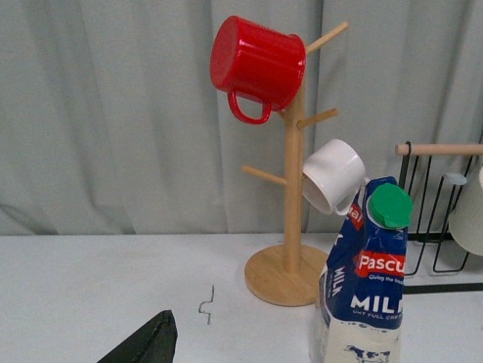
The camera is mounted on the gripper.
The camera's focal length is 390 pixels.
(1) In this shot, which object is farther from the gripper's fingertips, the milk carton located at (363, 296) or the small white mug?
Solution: The small white mug
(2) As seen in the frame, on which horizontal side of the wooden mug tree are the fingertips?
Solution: Right
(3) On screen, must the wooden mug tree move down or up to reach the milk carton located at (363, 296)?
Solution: Down
